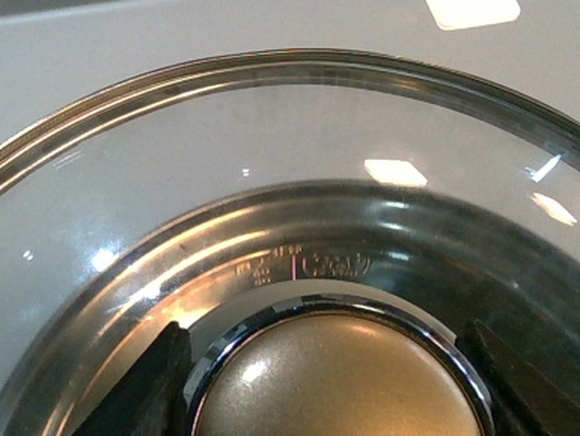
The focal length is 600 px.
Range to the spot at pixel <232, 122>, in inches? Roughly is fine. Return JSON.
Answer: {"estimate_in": 7}
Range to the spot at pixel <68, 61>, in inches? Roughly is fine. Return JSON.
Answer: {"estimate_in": 19}
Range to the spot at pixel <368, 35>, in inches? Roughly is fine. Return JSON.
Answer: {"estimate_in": 19}
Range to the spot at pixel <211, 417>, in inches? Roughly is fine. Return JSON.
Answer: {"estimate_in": 3}
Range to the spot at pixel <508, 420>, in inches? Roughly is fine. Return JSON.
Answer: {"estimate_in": 3}
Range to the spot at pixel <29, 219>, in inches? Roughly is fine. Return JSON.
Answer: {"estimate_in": 7}
